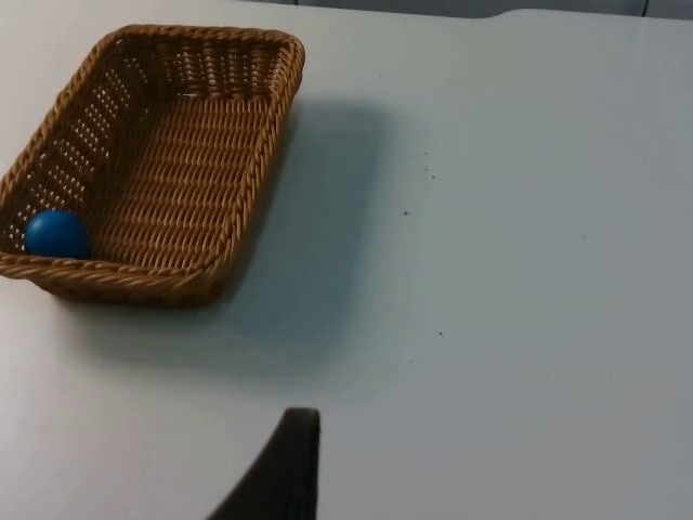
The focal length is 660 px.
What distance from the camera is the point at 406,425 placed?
421mm

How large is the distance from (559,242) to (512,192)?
6.4 cm

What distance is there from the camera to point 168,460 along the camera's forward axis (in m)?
0.417

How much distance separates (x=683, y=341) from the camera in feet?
1.463

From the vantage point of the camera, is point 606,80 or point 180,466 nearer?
point 180,466

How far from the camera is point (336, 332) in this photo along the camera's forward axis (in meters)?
0.471

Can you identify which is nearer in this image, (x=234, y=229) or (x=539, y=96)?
(x=234, y=229)

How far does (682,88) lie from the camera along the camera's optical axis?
2.038ft

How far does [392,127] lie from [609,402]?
317 millimetres

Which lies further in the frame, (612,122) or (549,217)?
(612,122)

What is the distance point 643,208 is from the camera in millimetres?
526

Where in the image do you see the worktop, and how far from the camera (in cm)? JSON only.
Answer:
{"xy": [520, 217], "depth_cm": 53.0}

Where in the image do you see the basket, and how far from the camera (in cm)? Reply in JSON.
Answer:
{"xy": [164, 153], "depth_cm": 59.4}

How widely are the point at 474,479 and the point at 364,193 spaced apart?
26.0cm

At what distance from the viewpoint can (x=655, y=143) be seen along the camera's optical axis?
57.4 centimetres

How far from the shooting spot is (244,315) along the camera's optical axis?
485 mm

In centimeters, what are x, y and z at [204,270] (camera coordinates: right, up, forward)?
(-9.5, 0.6, 44.4)

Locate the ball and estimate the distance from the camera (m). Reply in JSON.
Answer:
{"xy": [56, 232], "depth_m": 0.485}

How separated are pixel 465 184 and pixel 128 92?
32.7cm

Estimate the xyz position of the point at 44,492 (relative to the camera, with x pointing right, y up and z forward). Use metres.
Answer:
(-0.185, -0.132, 0.410)
